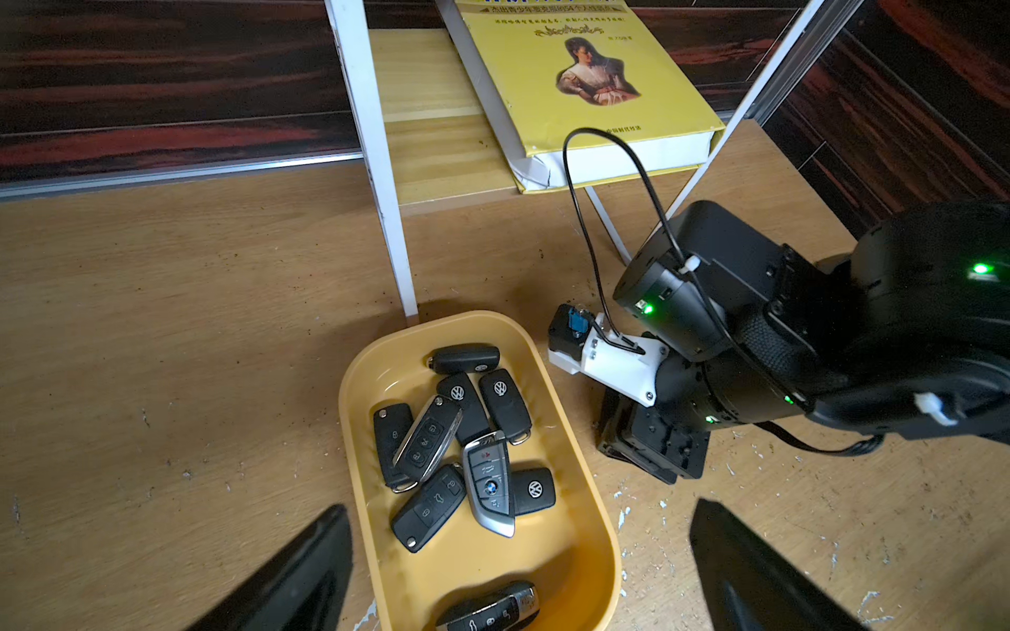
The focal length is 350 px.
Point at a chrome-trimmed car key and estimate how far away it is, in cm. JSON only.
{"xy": [433, 430], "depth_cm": 30.6}
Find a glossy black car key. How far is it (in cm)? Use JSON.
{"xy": [506, 610], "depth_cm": 27.1}
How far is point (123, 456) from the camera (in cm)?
28.6
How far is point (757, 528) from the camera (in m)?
0.35
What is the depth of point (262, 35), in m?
0.35
